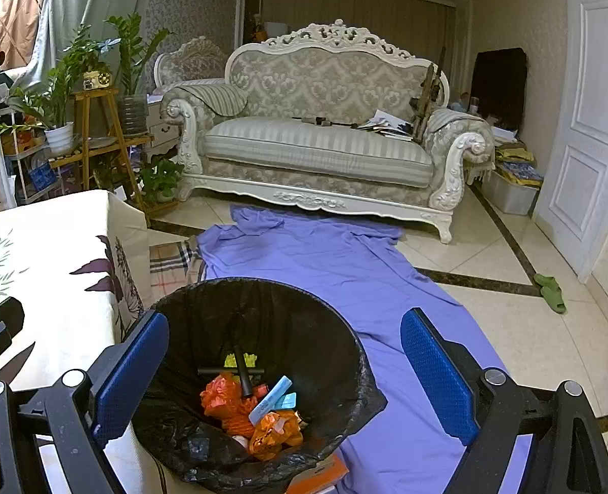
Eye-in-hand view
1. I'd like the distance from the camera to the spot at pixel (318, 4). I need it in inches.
About 163.0 in from the camera.
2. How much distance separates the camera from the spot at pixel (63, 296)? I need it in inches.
The depth is 9.7 in.
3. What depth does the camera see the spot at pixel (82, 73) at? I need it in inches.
39.9 in, roughly.
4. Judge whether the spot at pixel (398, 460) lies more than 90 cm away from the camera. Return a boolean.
False
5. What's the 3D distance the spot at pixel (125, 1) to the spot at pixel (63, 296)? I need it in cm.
Straight line: 196.2 cm.
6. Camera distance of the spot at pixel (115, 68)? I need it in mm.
Approximately 1145 mm.
